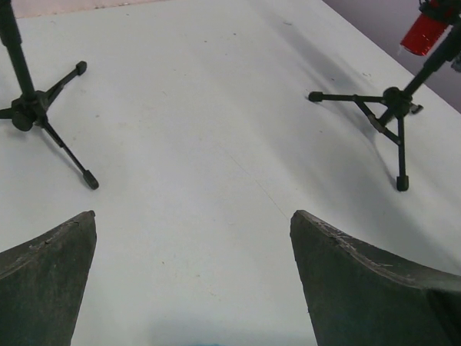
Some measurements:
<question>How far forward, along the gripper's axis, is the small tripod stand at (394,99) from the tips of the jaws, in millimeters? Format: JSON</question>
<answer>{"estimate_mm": 299}</answer>
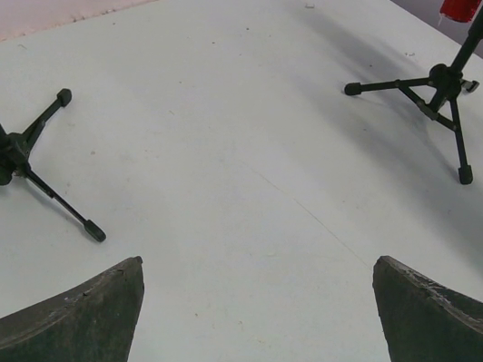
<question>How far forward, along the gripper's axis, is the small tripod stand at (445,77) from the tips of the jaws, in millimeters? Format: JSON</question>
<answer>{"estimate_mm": 341}</answer>
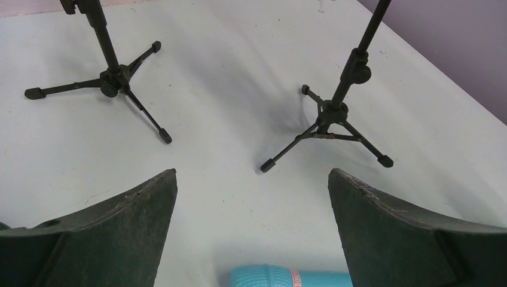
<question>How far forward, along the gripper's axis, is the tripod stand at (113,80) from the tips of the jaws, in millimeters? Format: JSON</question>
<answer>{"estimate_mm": 223}</answer>
